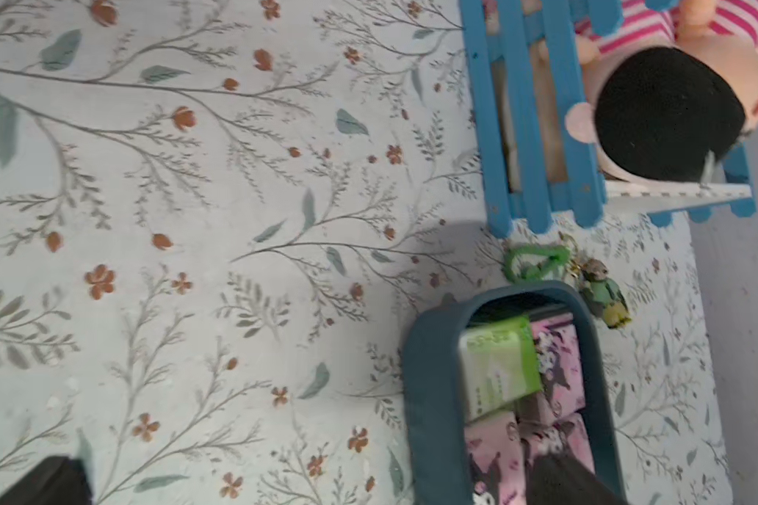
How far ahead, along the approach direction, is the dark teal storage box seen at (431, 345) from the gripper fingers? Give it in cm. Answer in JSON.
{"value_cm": 20.0}
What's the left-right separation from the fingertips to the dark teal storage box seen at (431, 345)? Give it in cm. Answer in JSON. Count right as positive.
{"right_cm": 7.6}
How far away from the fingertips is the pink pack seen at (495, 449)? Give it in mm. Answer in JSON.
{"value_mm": 272}
